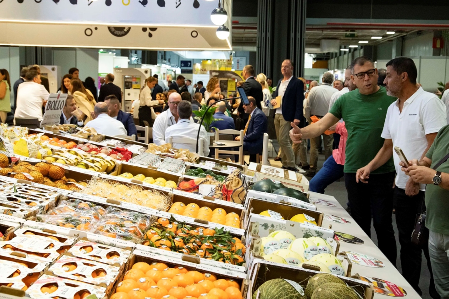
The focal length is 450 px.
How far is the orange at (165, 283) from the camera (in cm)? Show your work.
Edges: (161, 278), (177, 286)
Physical size ≈ 7.0 cm
Apparent size = √((177 − 161)² + (286 − 278)²) = 18 px
Distance = focal length × physical size / apparent size = 450 × 7.0 / 18 = 175.0 cm
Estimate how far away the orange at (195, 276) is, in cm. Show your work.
Edges: (190, 270), (199, 281)
Physical size ≈ 5.8 cm
Apparent size = √((199 − 190)² + (281 − 270)²) = 14 px
Distance = focal length × physical size / apparent size = 450 × 5.8 / 14 = 186.4 cm
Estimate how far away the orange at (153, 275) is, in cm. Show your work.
Edges: (148, 270), (161, 278)
Physical size ≈ 6.1 cm
Apparent size = √((161 − 148)² + (278 − 270)²) = 15 px
Distance = focal length × physical size / apparent size = 450 × 6.1 / 15 = 183.0 cm
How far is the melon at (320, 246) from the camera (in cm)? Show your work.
Edges: (308, 238), (332, 253)
Physical size ≈ 13.9 cm
Apparent size = √((332 − 308)² + (253 − 238)²) = 28 px
Distance = focal length × physical size / apparent size = 450 × 13.9 / 28 = 223.4 cm
